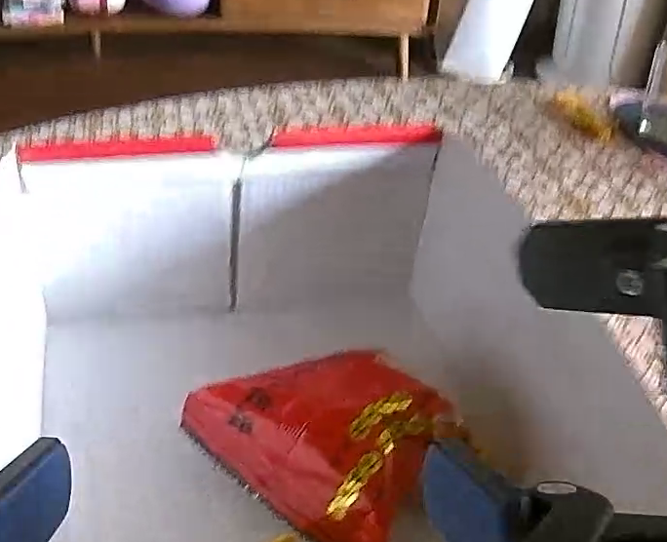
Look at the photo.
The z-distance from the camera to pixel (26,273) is 313 mm.
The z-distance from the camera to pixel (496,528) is 107 mm.
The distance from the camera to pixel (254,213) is 347 mm.
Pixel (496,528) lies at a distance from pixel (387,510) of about 153 mm.
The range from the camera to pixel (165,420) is 320 mm.
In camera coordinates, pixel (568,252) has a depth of 121 mm.
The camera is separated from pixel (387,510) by 253 mm.
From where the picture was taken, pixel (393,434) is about 261 mm away.
